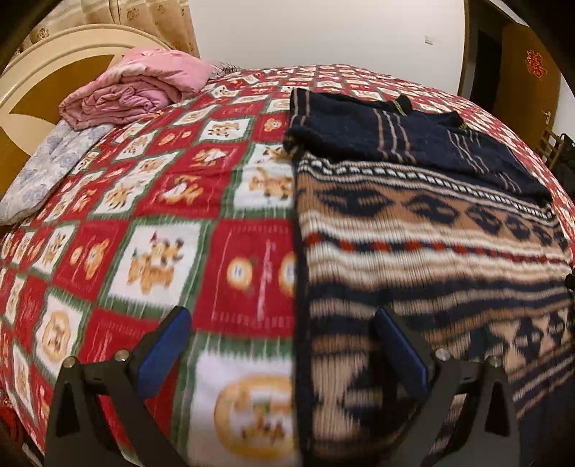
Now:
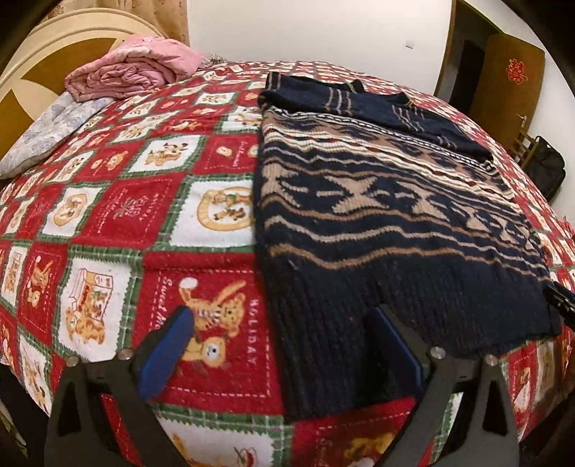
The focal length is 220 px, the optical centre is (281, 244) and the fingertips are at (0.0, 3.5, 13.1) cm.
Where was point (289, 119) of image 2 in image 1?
[337, 184]
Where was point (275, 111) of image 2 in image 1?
[313, 166]
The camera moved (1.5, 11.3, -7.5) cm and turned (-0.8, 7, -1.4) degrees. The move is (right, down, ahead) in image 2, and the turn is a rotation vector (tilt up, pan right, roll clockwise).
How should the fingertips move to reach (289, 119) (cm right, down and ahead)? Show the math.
Match in image 1: (337, 184)
Lens distortion: too large to triangulate
Depth: about 25.5 cm
Right of the camera: about 1.1 cm
Down from the camera: about -16.4 cm
From the fingertips = (right, down, depth) - fingertips = (1.1, -16.4, 25.5) - (0.0, 3.5, 13.1) = (1.1, -19.9, 12.4) cm
Between the fingers? no
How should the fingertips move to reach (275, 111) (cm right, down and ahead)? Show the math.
Match in image 1: (313, 166)
Lens distortion: too large to triangulate
Depth: about 26.8 cm
Right of the camera: about -0.8 cm
Down from the camera: about -18.7 cm
From the fingertips = (right, down, depth) - fingertips = (-0.8, -18.7, 26.8) - (0.0, 3.5, 13.1) = (-0.8, -22.2, 13.7) cm
Between the fingers? no
